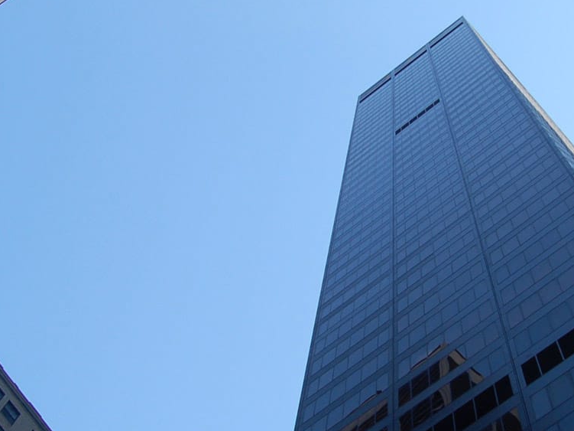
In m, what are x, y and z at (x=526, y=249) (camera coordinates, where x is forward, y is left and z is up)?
(67.10, -19.53, -2.81)

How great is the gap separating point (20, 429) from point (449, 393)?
109 ft

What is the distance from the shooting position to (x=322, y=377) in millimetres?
79090

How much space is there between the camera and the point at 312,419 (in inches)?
2874

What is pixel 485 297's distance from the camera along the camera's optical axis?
65.9 metres

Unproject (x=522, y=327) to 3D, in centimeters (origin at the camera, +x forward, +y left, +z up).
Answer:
(5759, -1643, -780)

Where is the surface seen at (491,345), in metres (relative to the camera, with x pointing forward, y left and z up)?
(59.02, -14.55, -9.27)

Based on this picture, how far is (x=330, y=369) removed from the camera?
260ft

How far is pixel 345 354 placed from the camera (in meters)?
79.5

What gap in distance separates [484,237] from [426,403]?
21.8 m

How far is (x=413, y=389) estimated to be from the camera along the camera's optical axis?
63004 mm

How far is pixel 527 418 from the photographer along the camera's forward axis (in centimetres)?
4869

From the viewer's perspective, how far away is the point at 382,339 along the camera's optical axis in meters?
75.8

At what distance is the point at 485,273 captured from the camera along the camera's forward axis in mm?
69652
